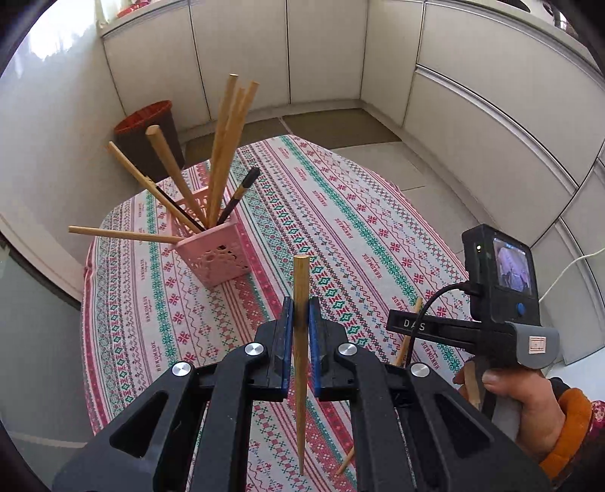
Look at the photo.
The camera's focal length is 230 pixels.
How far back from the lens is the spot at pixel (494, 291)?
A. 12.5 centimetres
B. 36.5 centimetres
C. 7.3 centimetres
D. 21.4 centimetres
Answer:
A
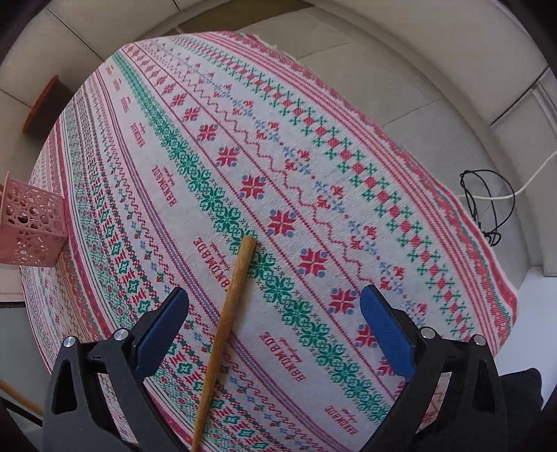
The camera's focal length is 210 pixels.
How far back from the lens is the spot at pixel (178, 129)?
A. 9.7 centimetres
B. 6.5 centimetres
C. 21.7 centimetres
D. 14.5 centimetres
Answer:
D
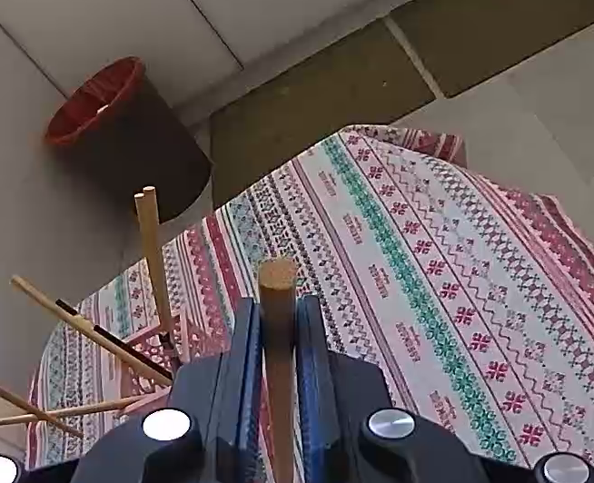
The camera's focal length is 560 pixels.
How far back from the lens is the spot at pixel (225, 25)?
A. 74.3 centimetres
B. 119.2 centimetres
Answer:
B
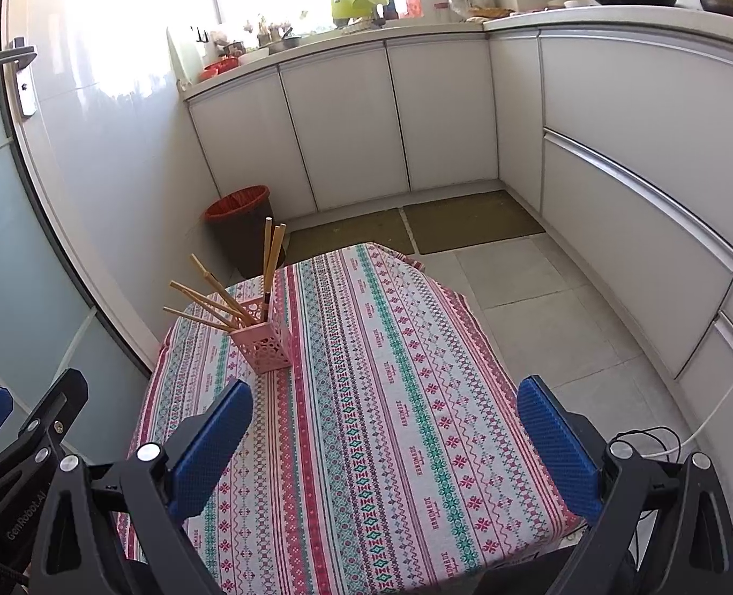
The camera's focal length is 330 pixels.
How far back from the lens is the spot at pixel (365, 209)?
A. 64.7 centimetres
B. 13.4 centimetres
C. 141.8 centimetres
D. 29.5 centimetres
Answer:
C
